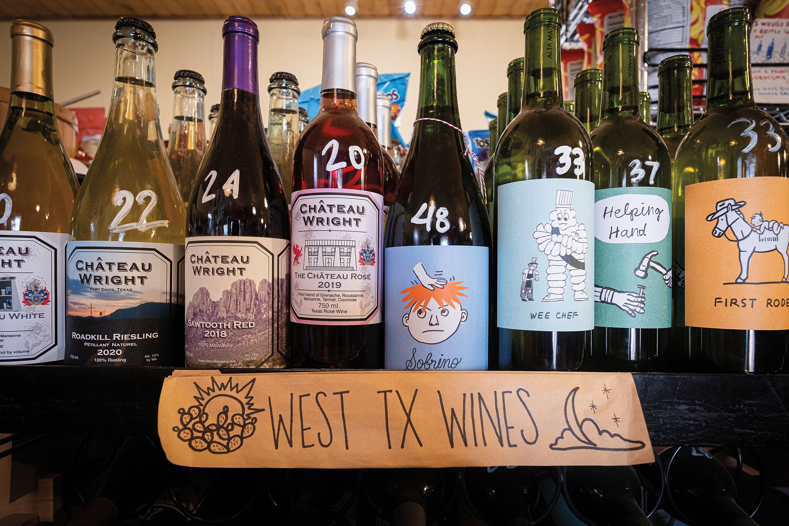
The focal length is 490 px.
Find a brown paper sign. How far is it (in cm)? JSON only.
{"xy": [399, 418], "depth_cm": 37.7}
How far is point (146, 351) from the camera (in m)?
0.428
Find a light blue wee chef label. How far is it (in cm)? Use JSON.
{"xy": [545, 255], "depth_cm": 40.4}
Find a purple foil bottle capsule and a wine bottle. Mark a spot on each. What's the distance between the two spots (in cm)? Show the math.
Purple foil bottle capsule: at (240, 54), depth: about 45.5 cm
Wine bottle: at (544, 216), depth: about 40.4 cm
Difference across the image: about 30.6 cm
Depth difference = 45.5 - 40.4 = 5.1 cm
Total distance = sqrt(difference across the image^2 + depth difference^2) = sqrt(30.6^2 + 5.1^2) = 31.0 cm
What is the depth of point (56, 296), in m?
0.448
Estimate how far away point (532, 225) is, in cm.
40.7
